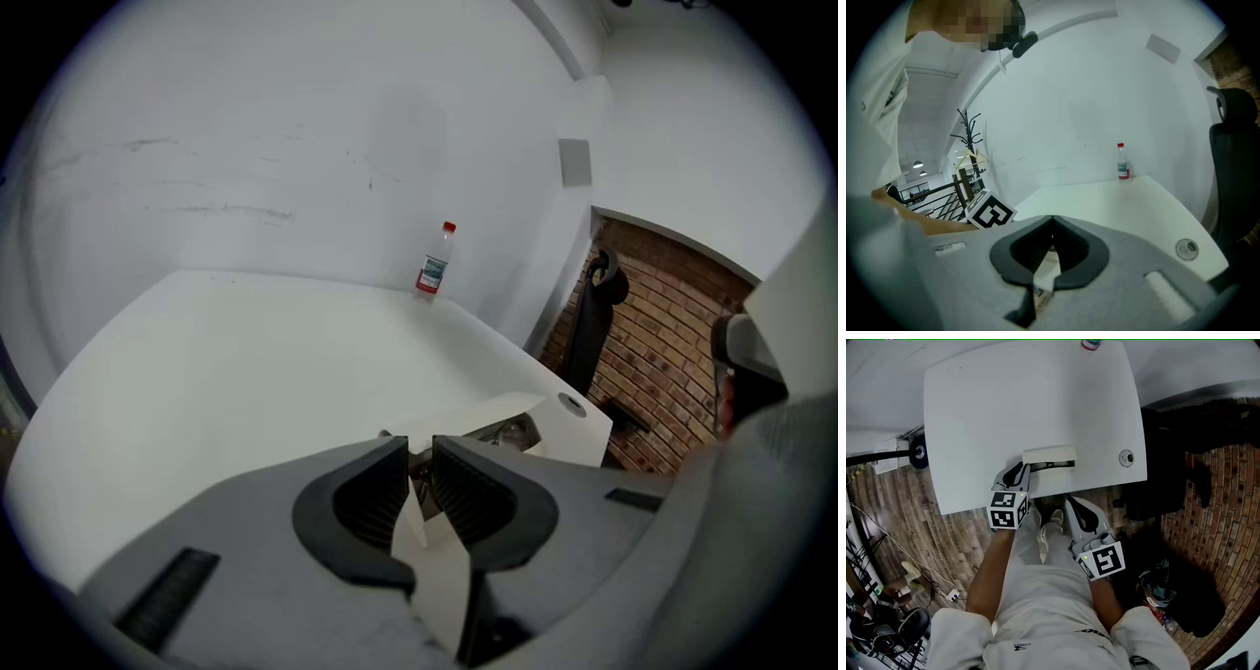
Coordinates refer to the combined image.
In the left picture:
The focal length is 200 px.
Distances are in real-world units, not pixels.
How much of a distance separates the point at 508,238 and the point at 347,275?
0.66 meters

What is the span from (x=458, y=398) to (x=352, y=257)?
1.477 ft

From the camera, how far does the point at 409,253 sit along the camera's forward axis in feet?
1.88

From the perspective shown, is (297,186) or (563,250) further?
(563,250)

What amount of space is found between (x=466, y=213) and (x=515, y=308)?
61.3 centimetres

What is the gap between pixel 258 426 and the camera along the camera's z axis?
132 millimetres

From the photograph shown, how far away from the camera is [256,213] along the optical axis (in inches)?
12.86

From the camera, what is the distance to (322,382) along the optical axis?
203 mm

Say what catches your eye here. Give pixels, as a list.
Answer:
- glasses case (493, 416)

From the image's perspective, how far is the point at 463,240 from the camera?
0.64 meters

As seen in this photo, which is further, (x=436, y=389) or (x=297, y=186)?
(x=297, y=186)

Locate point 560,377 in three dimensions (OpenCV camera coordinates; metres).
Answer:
(0.446, 0.131, 0.535)

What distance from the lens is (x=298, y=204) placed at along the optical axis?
36.4 centimetres

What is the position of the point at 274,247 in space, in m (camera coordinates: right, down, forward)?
(-0.344, -0.211, 0.388)

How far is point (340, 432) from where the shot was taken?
0.16 m

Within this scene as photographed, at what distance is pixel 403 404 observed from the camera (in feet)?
0.70

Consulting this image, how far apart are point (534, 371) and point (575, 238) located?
0.81m

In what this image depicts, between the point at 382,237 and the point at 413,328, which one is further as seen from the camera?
the point at 382,237
